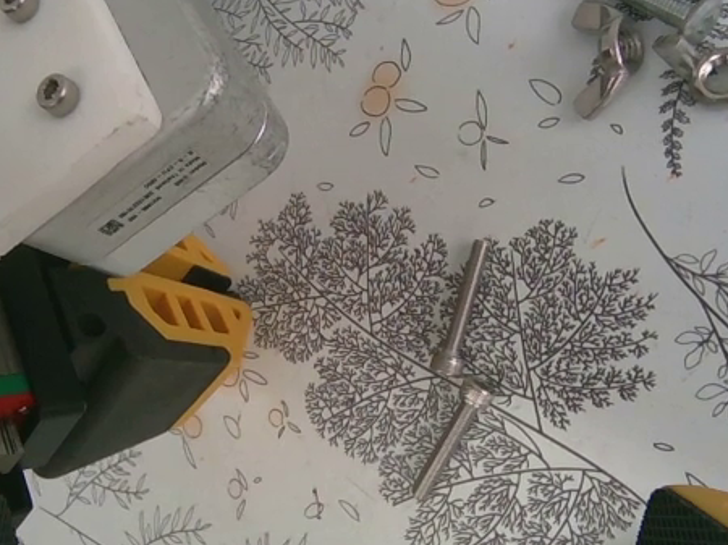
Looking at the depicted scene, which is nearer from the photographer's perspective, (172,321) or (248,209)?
(172,321)

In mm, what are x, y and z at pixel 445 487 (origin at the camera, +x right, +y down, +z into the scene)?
(21, 56, 165)

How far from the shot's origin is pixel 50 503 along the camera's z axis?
0.245 meters

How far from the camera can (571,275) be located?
155mm

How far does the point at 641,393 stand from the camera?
14.5 centimetres

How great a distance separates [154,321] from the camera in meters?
0.142

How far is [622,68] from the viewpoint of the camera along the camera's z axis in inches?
5.80

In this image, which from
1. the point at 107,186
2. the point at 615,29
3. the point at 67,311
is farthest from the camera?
the point at 615,29

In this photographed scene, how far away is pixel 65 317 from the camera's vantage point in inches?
4.89

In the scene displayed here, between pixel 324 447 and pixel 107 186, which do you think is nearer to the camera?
pixel 107 186

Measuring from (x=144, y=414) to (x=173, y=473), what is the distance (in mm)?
70

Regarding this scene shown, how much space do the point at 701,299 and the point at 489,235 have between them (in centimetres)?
5.0

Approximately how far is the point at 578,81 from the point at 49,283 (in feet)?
0.428

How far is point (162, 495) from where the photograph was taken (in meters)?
0.215

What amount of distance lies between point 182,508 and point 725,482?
16.0 centimetres

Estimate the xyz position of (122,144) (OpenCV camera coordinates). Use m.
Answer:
(-0.033, -0.018, 0.086)

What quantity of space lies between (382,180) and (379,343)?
0.152 ft

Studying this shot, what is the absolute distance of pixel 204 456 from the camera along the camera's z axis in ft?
0.679

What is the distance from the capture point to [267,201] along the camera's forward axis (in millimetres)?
203

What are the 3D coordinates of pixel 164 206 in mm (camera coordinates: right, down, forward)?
(-34, -11, 106)

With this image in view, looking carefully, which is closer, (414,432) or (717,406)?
(717,406)

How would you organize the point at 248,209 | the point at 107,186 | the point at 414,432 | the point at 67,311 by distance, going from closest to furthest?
the point at 107,186 → the point at 67,311 → the point at 414,432 → the point at 248,209

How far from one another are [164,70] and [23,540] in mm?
243
